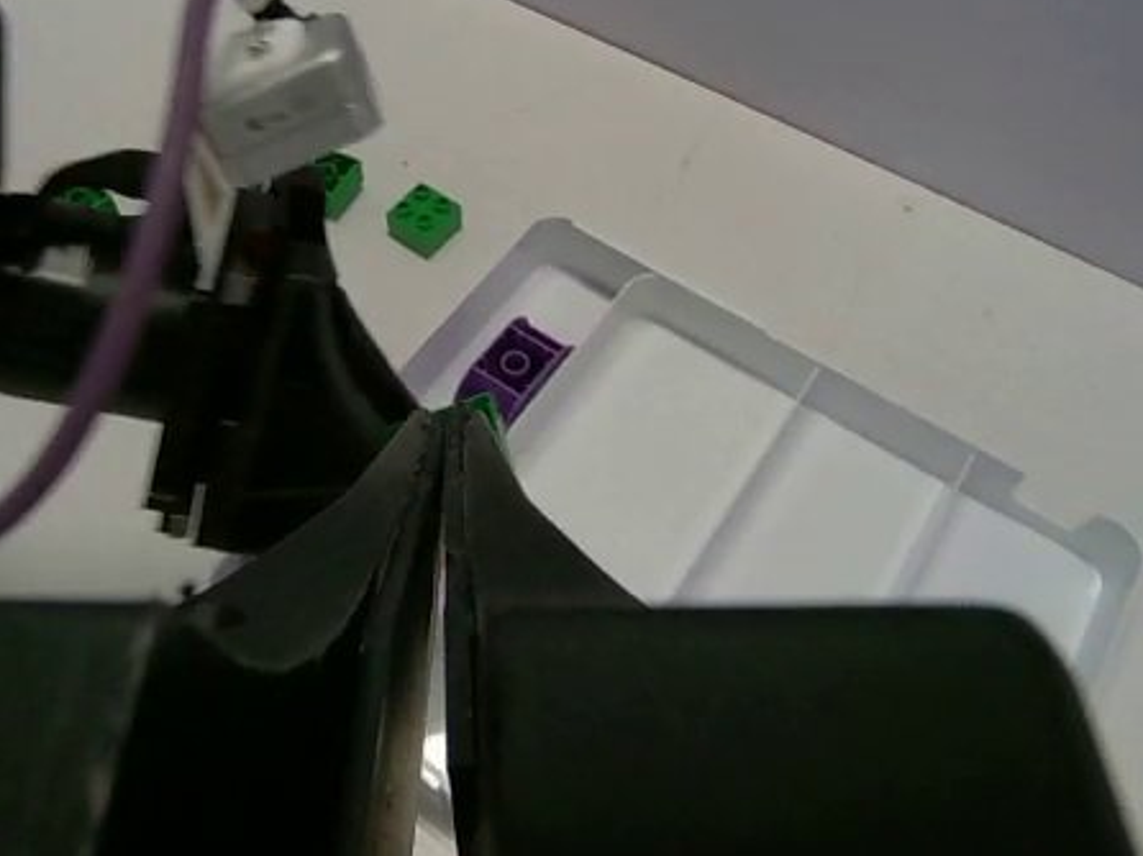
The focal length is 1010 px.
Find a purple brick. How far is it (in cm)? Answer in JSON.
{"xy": [521, 360], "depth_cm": 49.4}
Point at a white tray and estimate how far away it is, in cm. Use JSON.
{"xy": [703, 460], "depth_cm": 50.1}
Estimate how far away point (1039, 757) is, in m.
0.031
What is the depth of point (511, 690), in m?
0.032
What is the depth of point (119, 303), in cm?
26.1
